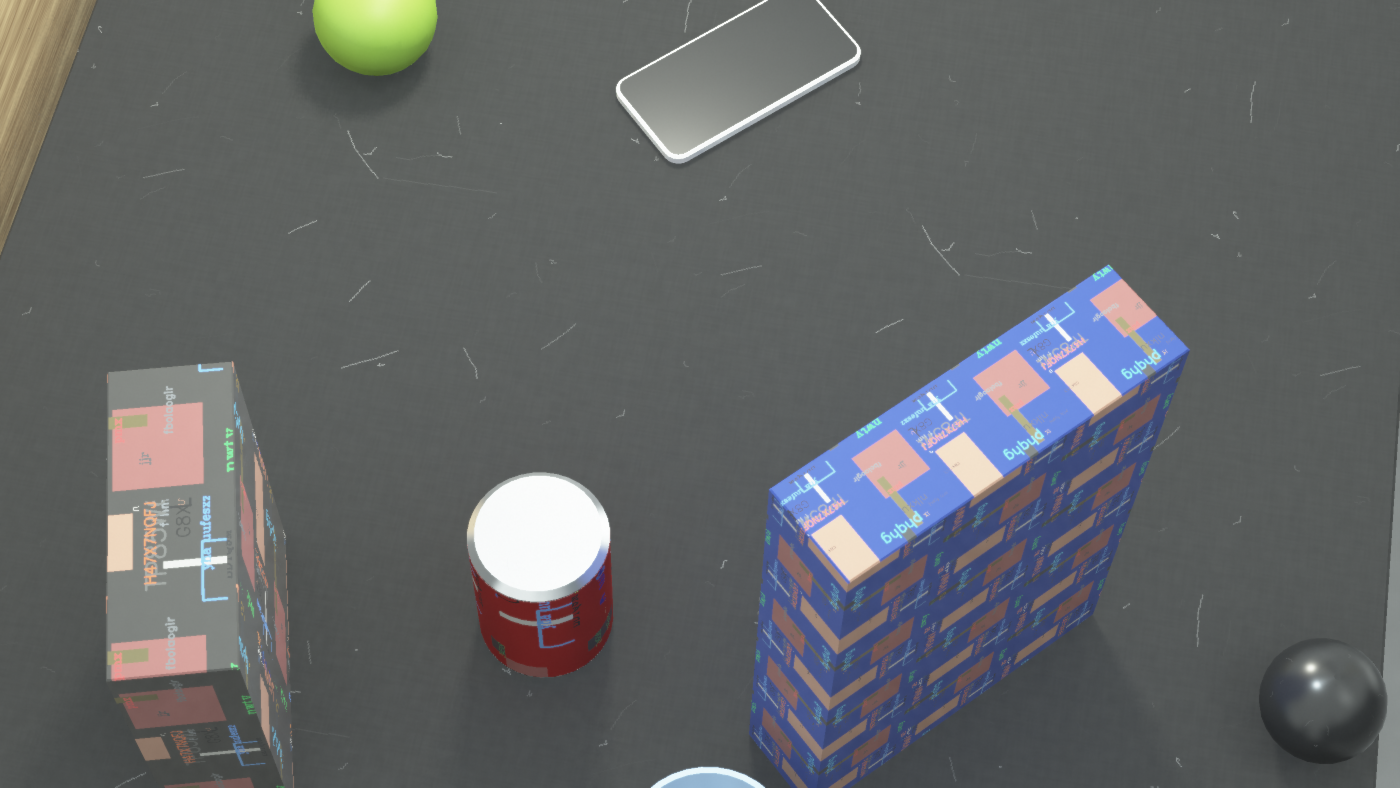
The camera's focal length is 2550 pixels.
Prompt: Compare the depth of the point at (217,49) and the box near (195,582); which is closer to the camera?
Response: box near (195,582)

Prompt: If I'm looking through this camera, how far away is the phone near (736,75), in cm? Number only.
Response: 158

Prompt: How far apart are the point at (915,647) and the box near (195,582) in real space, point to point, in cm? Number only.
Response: 35

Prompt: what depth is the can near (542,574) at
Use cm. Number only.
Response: 130

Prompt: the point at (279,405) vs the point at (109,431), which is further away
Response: point at (279,405)

